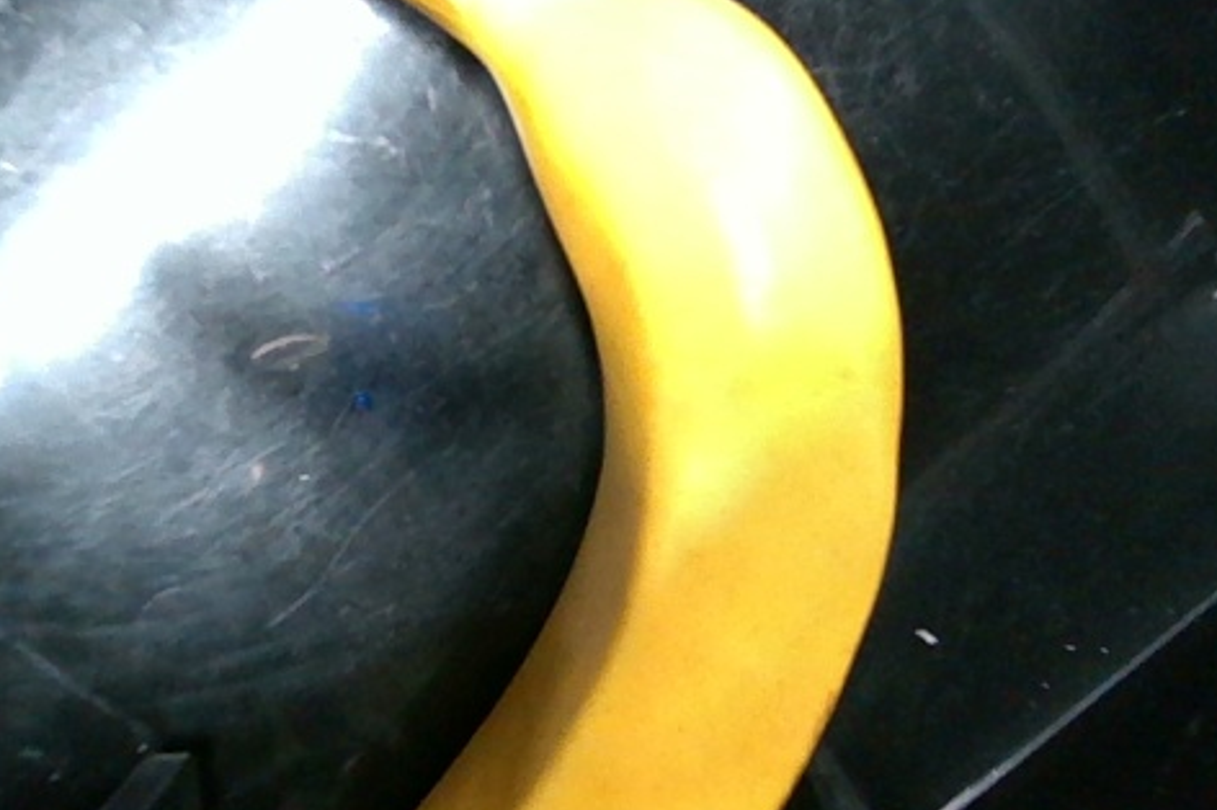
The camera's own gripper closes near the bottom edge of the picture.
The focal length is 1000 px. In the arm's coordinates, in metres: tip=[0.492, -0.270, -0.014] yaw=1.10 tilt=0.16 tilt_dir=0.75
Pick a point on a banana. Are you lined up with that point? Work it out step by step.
Banana: at (614, 795)
Going straight down, the gripper lands at: (499, 773)
Gap right in the picture ≈ 0.010 m
Gap up in the picture ≈ 0.020 m (measured parallel to the ground, though from here the point appears below the landing spot)
Picture right, in the arm's axes = (cos(yaw), sin(yaw)) = (cos(1.10), sin(1.10)) = (0.454, 0.891)
Picture up, in the arm's axes = (-sin(yaw), cos(yaw)) = (-0.891, 0.454)
Move = gap right × picture right + gap up × picture up = 0.010 × (0.454, 0.891) + 0.020 × (-0.891, 0.454) = (-0.013, 0.018) m
Target = tip + move = (0.492, -0.270) + (-0.013, 0.018) = (0.479, -0.252) m
Distance to move = √((-0.013)² + 0.018²) = 0.022 m
Lined up (within 0.02 m)? 0.022 ≥ 0.02, so no
